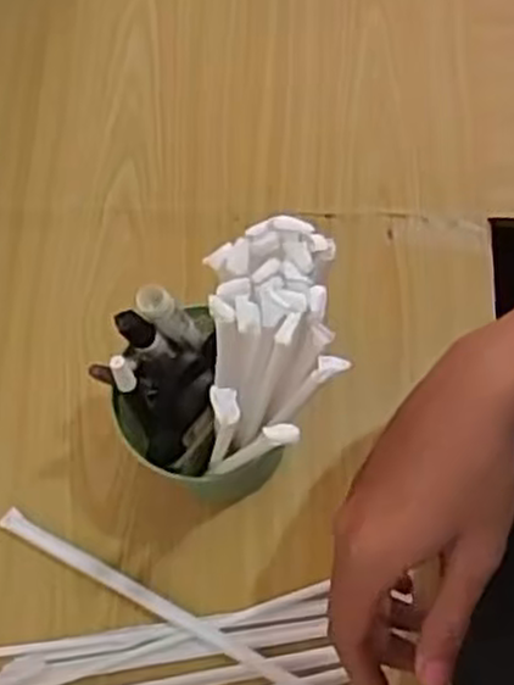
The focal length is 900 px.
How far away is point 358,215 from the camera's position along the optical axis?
594mm

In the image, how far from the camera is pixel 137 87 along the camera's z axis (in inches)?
25.23

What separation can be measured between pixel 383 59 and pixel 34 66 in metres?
0.253

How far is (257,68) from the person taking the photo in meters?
0.641

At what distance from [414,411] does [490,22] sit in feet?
1.197

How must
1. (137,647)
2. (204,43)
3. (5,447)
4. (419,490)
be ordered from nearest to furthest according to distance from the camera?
(419,490) → (137,647) → (5,447) → (204,43)

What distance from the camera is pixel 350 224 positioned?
23.37 inches

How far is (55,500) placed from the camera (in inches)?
21.58

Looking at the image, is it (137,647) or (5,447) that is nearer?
(137,647)

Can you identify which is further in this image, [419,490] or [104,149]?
[104,149]

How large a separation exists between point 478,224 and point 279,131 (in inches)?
5.98

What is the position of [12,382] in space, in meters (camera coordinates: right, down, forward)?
(-0.156, 0.025, 0.593)

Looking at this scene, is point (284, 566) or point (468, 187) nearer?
point (284, 566)

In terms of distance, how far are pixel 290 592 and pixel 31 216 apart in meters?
0.303

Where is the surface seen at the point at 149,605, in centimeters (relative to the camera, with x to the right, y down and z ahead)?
(-6.1, 15.0, 52.3)

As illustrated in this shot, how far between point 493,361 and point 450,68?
30.7 centimetres

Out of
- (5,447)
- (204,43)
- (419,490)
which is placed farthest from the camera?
(204,43)

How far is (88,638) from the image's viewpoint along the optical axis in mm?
523

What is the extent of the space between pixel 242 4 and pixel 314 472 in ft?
1.144

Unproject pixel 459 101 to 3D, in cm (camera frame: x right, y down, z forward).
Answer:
(14.2, -16.9, 61.7)

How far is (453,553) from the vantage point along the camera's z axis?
389mm

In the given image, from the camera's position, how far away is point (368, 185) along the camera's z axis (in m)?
0.599

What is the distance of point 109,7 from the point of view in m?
0.665
